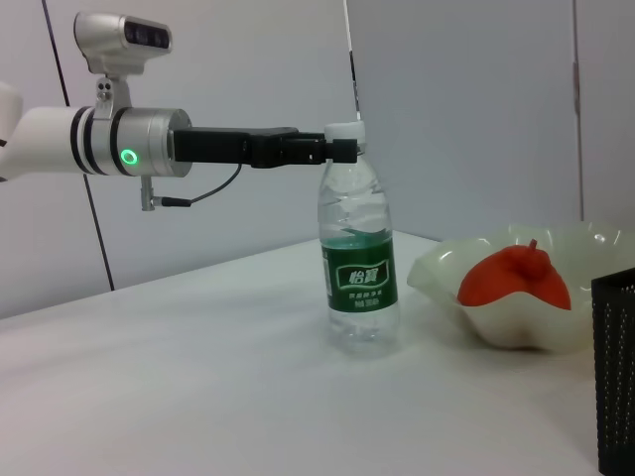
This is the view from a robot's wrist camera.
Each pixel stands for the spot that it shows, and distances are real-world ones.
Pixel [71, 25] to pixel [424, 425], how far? around 65.8 cm
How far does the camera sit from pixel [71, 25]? around 76.0 cm
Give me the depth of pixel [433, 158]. around 78.1 cm
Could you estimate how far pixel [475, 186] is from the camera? around 72.1 cm
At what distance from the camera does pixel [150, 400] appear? around 48.1 cm
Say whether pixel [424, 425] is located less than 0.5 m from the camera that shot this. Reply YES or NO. YES
